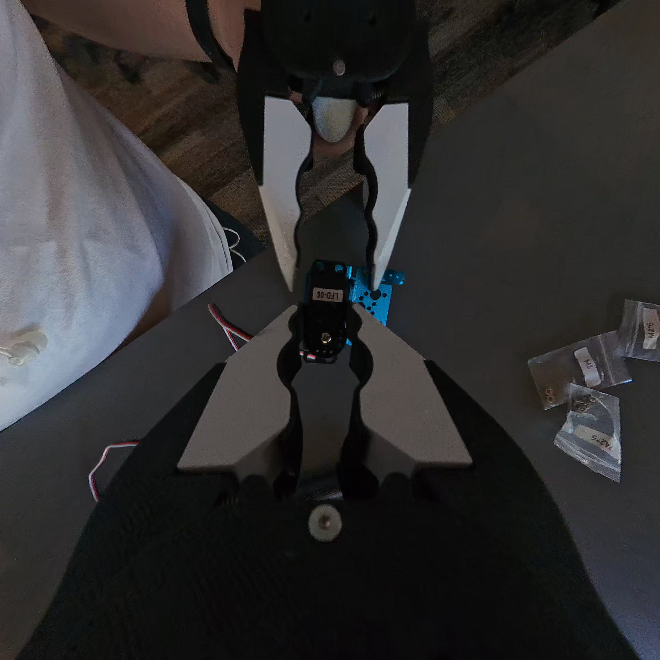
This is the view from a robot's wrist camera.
For the surface at 437,183 versus the black servo at pixel 323,314, the deeper object is the surface at 437,183.
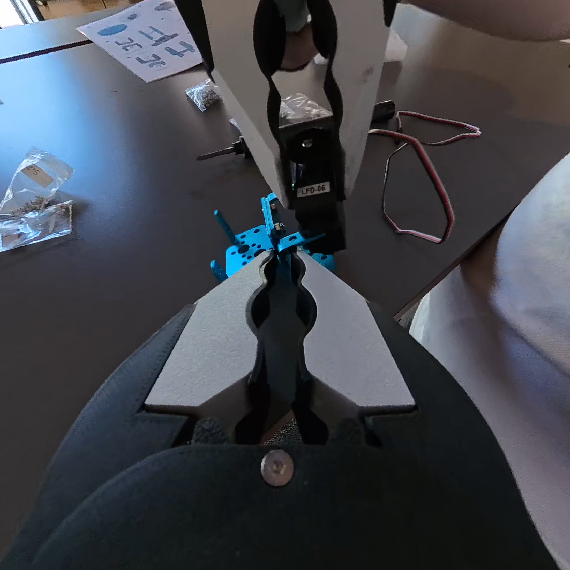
For the servo at pixel 316,197 versus the printed sheet at pixel 147,41, the deeper object is the printed sheet.
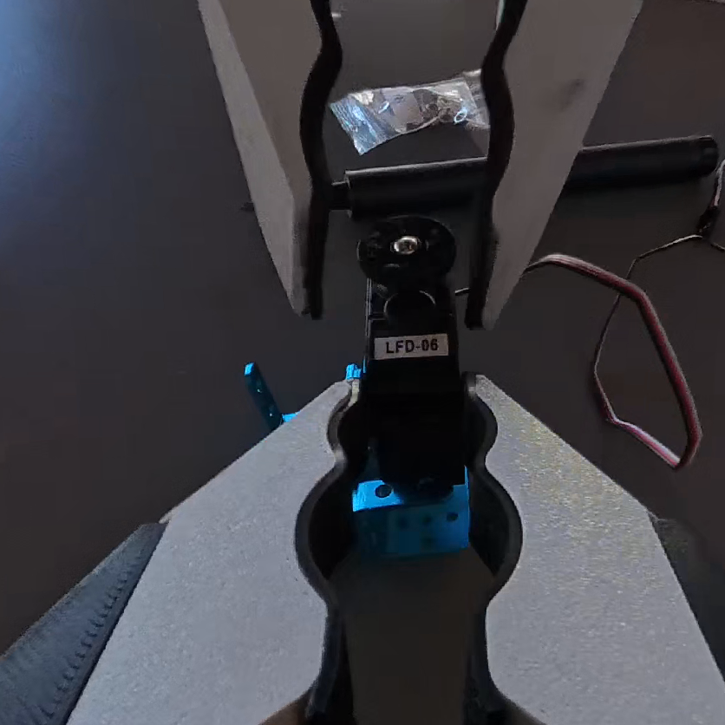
For the surface at 10,19 versus the small black servo at pixel 413,389, the deeper object is the surface at 10,19.
